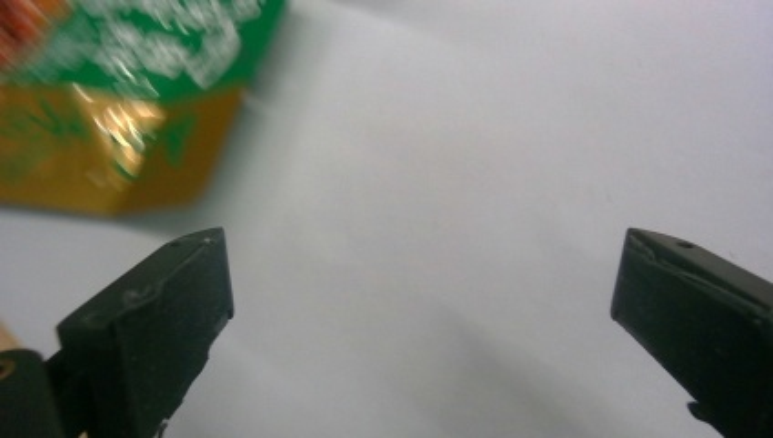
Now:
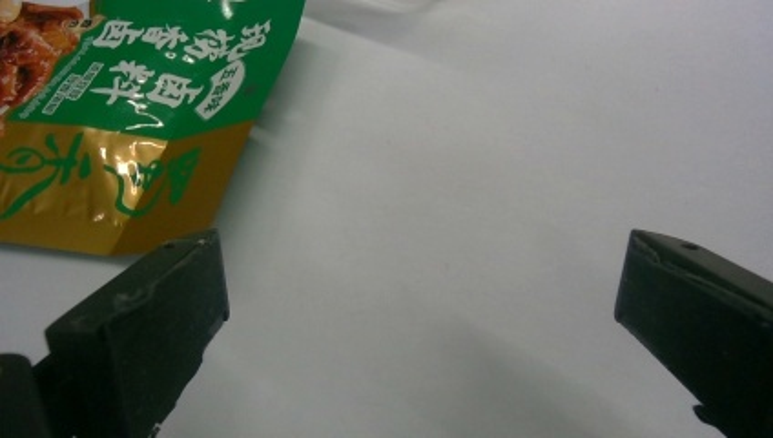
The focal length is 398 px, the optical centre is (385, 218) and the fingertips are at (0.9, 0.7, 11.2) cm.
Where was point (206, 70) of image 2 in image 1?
[203, 42]
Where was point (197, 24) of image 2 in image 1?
out of view
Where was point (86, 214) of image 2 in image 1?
[88, 179]
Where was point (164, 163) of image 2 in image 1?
[163, 131]
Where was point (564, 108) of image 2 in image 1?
[551, 84]
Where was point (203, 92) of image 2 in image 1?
[201, 63]
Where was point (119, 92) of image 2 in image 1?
[117, 63]
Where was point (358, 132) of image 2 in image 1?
[351, 102]
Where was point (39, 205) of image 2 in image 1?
[40, 169]
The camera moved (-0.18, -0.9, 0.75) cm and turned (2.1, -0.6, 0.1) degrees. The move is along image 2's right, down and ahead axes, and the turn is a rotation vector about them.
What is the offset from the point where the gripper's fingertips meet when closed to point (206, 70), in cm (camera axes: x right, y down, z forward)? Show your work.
Match in image 1: (203, 42)
Lens distortion: small, but there's too little parallax to triangulate reliably
Depth ≈ 20.0 cm
Right of the camera = (x - centre x) · depth / focal length = (206 - 385) · 20.0 / 398 = -9.0 cm
Down from the camera = (y - centre y) · depth / focal length = (70 - 218) · 20.0 / 398 = -7.4 cm
From the fingertips = (right, down, depth) - fingertips = (-9.0, -7.4, 20.0) - (0.9, 0.7, 11.2) = (-9.9, -8.1, 8.8) cm
Between the fingers? no
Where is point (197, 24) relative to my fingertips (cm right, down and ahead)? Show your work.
Match in image 1: out of view, so can't triangulate
Depth ≈ 21.7 cm
Right of the camera ≈ -10.4 cm
Down from the camera ≈ -10.7 cm
From the fingertips = (right, down, depth) - fingertips = (-10.4, -10.7, 21.7) - (0.9, 0.7, 11.2) = (-11.3, -11.4, 10.5) cm
Between the fingers? no
